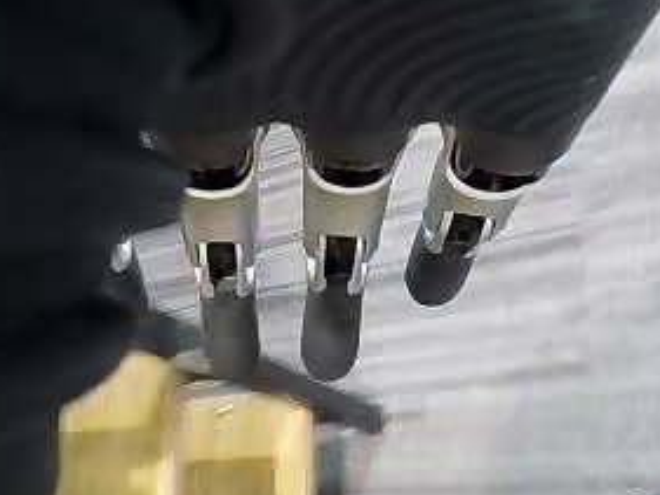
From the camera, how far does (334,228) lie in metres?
0.143

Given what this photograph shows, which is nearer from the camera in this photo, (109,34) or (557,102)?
(109,34)

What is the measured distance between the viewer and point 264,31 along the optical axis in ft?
0.210

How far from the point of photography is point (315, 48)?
0.228 ft

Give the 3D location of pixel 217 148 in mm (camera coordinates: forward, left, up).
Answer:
(102, 16, 13)

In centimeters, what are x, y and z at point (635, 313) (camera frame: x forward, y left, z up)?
(55.8, -23.2, -5.2)

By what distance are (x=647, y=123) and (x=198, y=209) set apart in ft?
1.843

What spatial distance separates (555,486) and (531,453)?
31 mm

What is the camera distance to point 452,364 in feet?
2.026

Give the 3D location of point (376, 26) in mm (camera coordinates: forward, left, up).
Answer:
(68, -4, 19)

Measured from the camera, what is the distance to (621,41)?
0.082 meters

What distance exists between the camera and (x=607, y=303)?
571 mm

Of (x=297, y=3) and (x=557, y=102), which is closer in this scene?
(x=297, y=3)

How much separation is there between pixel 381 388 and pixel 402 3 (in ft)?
1.961

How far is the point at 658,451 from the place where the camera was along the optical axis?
1.697ft

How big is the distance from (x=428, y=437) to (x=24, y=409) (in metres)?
0.585

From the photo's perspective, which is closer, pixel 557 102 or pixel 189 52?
pixel 189 52

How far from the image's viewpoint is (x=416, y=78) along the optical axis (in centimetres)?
7.8

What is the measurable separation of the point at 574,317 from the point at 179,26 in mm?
570

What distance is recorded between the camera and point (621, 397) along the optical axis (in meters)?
0.542

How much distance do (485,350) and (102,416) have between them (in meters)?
0.330
